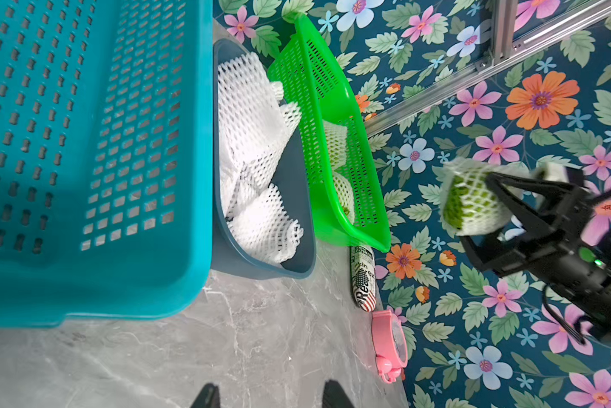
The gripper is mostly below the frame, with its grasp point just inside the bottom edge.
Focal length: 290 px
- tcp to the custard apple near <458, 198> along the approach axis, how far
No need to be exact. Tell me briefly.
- Looks like 270 millimeters.
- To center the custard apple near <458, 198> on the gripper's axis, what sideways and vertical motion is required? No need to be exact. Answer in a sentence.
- The gripper should go 225 millimeters to the right and 34 millimeters down.
